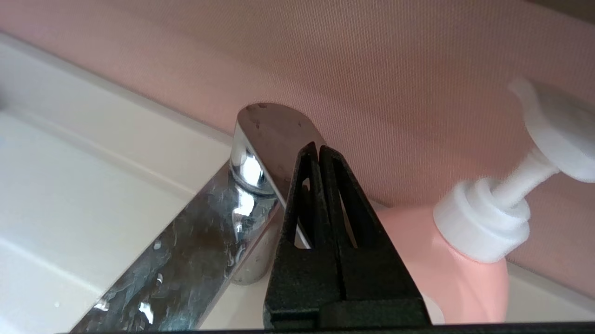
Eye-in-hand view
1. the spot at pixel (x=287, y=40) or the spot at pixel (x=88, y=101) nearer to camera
the spot at pixel (x=287, y=40)
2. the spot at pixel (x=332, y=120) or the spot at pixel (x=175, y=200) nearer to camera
the spot at pixel (x=332, y=120)
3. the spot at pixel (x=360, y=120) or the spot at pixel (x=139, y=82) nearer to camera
the spot at pixel (x=360, y=120)
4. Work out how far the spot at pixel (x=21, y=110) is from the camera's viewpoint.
283 millimetres
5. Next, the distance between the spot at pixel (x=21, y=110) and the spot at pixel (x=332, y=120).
298 millimetres
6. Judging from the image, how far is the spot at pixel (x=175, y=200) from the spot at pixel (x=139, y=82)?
106 millimetres
